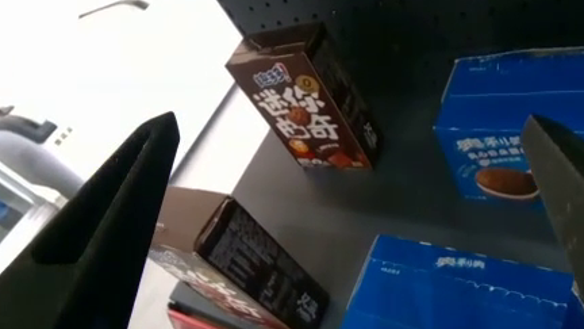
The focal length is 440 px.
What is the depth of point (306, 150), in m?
0.455
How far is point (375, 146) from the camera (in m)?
0.437
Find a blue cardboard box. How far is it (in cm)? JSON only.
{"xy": [460, 316], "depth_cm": 21.7}
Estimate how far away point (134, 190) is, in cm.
9.9
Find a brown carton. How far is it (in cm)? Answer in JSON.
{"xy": [285, 71], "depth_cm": 36.8}
